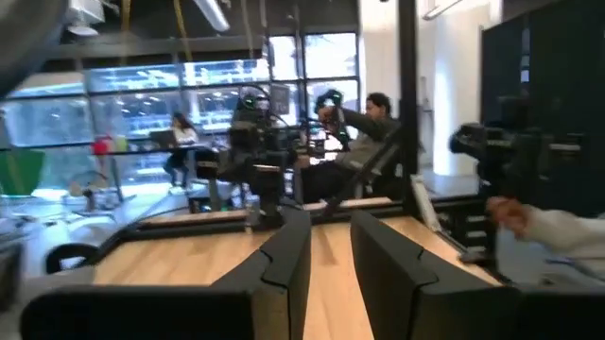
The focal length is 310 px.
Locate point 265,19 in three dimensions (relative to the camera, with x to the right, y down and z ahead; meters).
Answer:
(-0.507, -1.981, 3.921)

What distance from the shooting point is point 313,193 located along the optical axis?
2384mm

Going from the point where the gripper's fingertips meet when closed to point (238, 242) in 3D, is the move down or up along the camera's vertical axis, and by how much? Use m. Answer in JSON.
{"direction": "down", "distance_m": 0.138}

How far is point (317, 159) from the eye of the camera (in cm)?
247.2

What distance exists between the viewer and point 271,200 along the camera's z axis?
30.15 inches

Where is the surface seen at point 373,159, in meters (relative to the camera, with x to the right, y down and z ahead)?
(0.171, -0.034, 0.755)

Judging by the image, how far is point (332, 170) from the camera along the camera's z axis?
94.87 inches

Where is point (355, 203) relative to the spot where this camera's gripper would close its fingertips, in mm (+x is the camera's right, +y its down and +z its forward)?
(136, 68, 765)

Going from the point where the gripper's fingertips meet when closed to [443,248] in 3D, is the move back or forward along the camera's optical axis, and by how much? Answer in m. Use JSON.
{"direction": "forward", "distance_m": 0.485}

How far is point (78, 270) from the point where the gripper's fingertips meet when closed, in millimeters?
323

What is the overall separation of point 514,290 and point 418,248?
0.041m

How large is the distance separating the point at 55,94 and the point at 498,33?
5109 millimetres

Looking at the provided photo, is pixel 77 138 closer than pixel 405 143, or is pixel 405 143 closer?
pixel 405 143

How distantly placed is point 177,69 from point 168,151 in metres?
1.086

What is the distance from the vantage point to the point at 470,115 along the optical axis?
3847 millimetres

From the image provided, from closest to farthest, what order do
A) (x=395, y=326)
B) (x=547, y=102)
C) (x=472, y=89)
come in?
(x=395, y=326) → (x=547, y=102) → (x=472, y=89)

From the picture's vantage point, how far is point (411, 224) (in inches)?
28.93

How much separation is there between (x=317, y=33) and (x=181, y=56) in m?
1.787

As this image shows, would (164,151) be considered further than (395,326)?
Yes

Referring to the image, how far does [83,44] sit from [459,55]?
15.740ft

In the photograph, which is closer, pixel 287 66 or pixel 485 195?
pixel 485 195

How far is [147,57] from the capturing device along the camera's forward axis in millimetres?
3962

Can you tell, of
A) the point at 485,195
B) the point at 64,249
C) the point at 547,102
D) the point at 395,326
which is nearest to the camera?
the point at 395,326

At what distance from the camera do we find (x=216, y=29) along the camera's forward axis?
3941mm

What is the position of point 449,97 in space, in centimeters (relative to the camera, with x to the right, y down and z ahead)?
(188.8, -98.2, 396.5)

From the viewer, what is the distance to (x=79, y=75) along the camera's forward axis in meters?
3.960

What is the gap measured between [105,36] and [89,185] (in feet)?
6.353
